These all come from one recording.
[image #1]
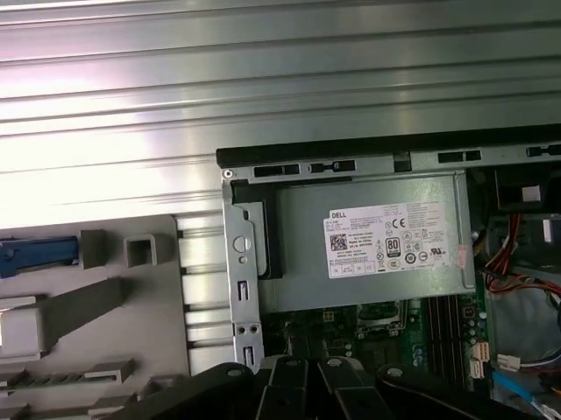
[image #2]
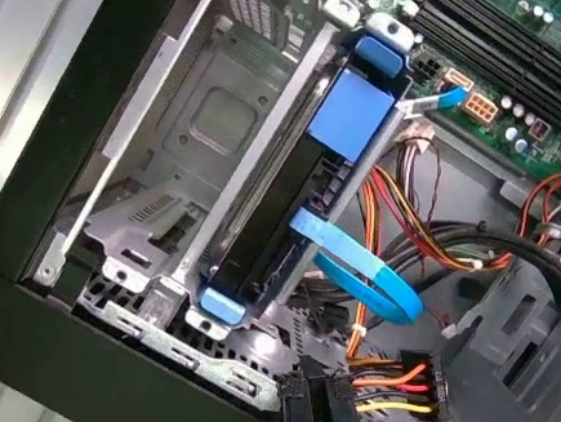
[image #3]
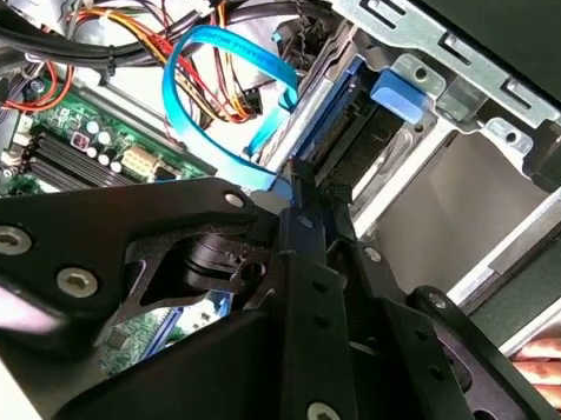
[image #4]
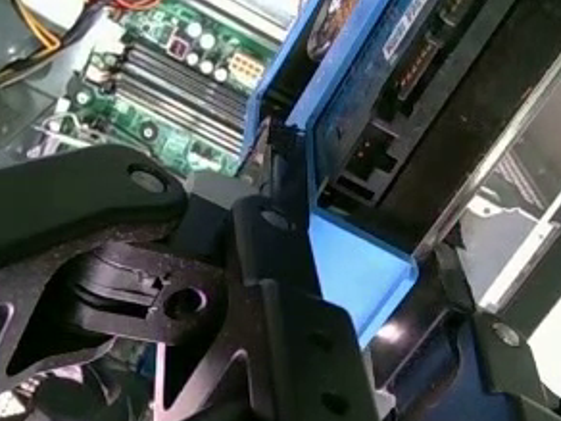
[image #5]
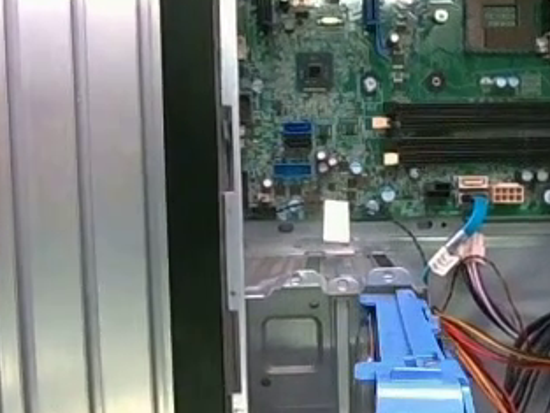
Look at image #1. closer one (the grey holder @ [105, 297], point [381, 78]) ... The grey holder @ [105, 297]
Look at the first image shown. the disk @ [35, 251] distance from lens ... 26.6 centimeters
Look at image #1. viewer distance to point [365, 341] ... 35.2 centimeters
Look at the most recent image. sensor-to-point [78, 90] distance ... 43.1 centimeters
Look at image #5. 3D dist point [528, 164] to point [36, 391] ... 32.7 centimeters
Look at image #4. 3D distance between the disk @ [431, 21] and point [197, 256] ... 5.8 centimeters
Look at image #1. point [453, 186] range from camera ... 21.7 centimeters
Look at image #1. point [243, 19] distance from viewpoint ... 37.4 centimeters
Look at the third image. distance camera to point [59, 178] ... 32.7 centimeters
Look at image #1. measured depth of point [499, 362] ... 36.1 centimeters
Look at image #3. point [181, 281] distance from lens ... 11.3 centimeters
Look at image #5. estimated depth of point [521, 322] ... 41.0 centimeters
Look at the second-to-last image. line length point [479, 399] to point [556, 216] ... 22.6 centimeters
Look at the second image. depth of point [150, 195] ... 29.4 centimeters
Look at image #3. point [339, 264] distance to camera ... 12.8 centimeters
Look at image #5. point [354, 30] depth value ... 40.2 centimeters
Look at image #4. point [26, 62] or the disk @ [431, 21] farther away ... Point [26, 62]
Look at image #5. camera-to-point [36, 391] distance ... 44.2 centimeters
